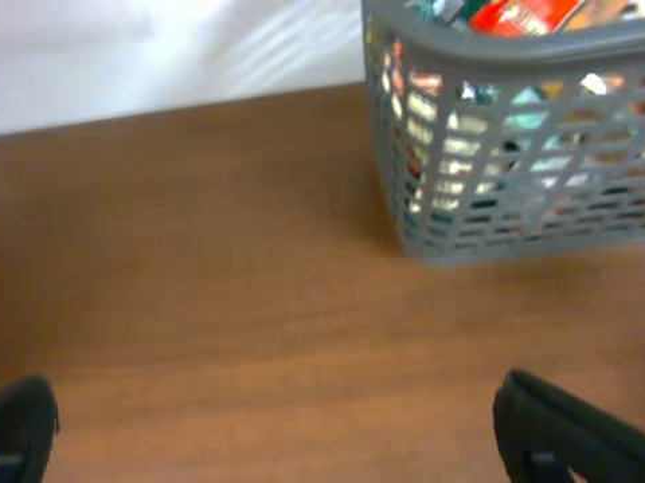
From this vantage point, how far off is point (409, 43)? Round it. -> 0.25 m.
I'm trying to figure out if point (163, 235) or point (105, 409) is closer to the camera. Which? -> Point (105, 409).
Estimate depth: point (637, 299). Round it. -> 0.44 m.
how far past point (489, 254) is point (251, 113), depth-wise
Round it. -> 0.18 m.
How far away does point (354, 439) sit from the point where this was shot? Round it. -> 0.37 m.
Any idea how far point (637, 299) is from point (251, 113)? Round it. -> 0.51 m.
